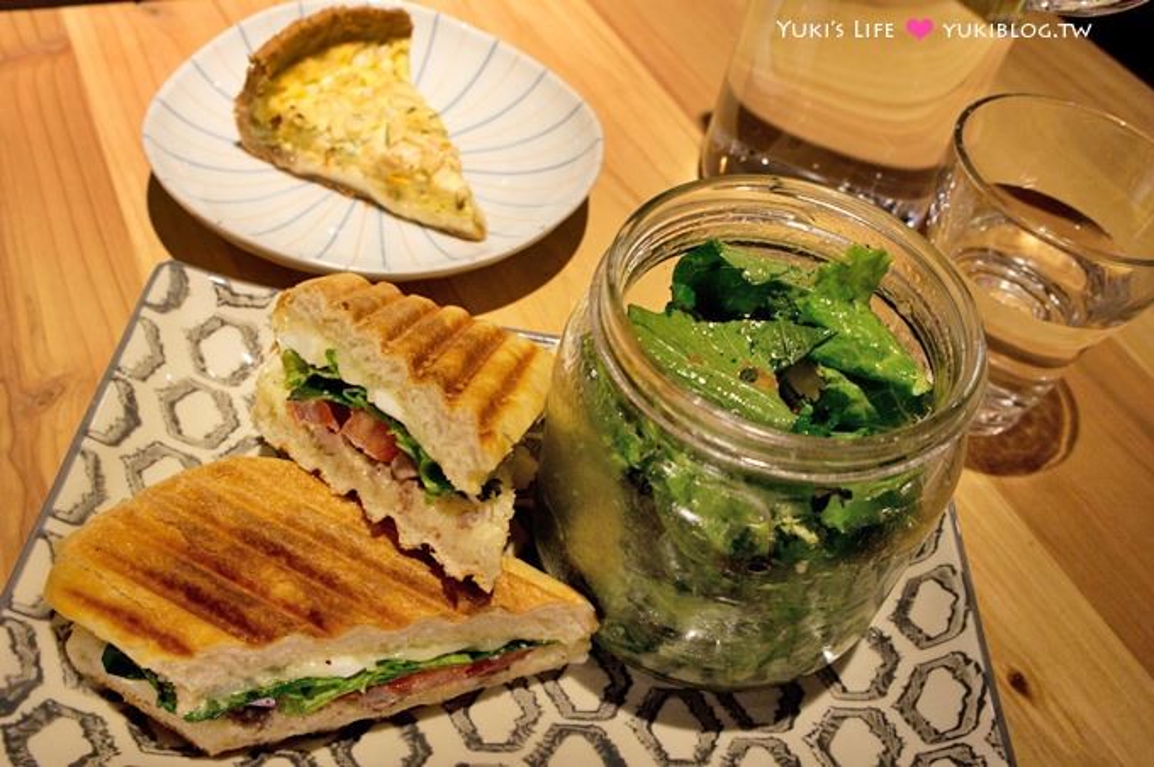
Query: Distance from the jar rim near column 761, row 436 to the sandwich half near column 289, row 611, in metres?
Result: My estimate is 0.117 metres.
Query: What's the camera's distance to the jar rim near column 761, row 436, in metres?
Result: Approximately 0.321 metres.
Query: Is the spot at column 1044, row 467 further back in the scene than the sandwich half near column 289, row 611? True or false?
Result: true
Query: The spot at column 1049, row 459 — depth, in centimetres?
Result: 48.2 centimetres or so.
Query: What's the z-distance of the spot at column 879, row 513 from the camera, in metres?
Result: Approximately 0.339 metres.
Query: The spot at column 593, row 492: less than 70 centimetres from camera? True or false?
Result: true
